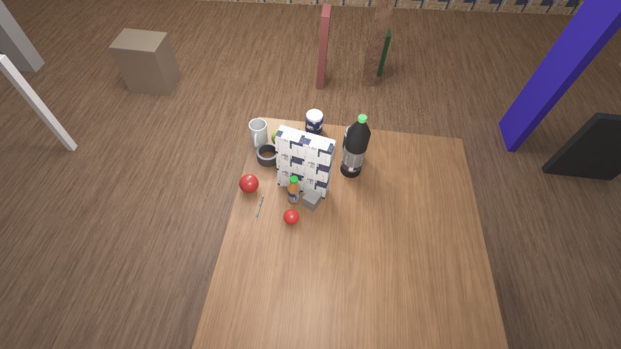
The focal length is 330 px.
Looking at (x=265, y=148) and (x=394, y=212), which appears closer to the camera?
(x=394, y=212)

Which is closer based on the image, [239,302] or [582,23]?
[239,302]

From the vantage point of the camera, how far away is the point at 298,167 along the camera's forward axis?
1.216 m

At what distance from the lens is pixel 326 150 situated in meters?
1.093

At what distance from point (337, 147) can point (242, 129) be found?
1.110m

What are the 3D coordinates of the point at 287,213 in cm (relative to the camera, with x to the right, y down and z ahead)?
(-8.6, 14.5, 122.4)

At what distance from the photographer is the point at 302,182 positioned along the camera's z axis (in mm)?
1284

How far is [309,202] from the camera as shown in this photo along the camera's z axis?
1.258m

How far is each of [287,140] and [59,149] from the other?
194.3 cm

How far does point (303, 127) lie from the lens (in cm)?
156.3

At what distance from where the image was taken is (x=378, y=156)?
1.474 meters

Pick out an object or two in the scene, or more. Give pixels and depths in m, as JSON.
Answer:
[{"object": "block", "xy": [311, 199], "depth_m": 1.261}, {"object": "bottle", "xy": [294, 190], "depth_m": 1.225}]

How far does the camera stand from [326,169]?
1172 mm

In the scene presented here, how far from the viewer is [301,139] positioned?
1.117m

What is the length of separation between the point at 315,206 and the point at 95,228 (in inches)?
55.44

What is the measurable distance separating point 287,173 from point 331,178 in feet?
0.712

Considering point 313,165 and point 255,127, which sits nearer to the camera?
point 313,165

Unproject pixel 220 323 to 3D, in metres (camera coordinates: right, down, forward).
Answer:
(-0.282, 0.470, 1.040)
